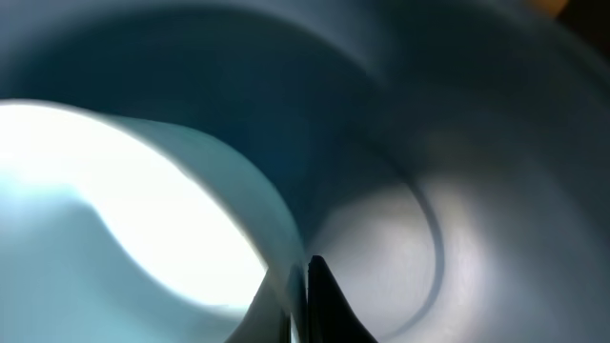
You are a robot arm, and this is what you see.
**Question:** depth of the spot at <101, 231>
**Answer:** Around 135 mm

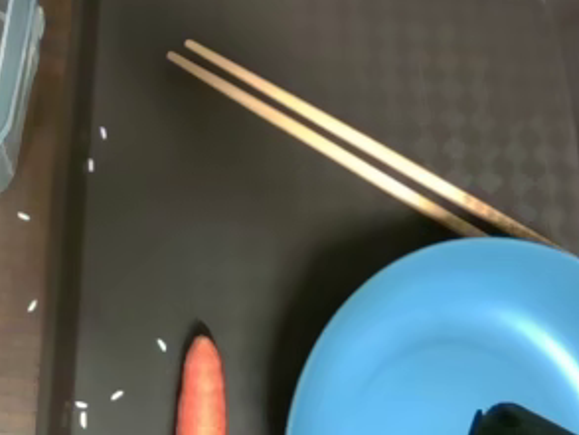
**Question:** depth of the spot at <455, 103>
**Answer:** Around 378 mm

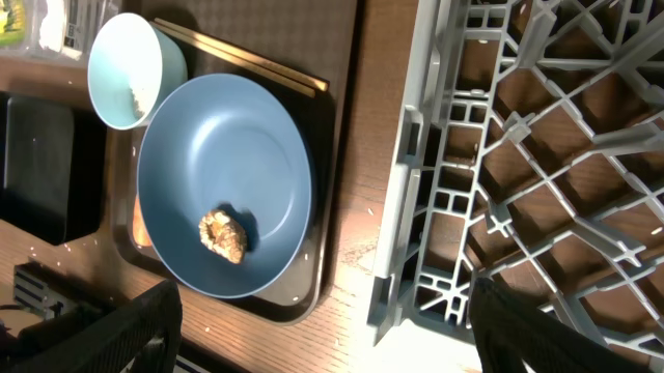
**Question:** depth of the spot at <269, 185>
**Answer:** Around 332 mm

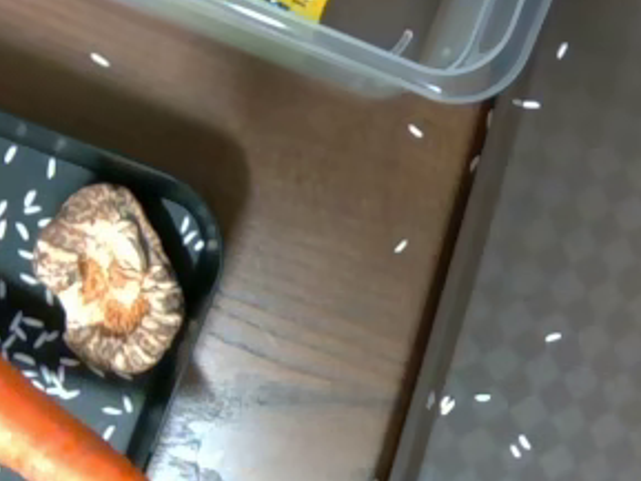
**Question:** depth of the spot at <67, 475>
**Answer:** Around 223 mm

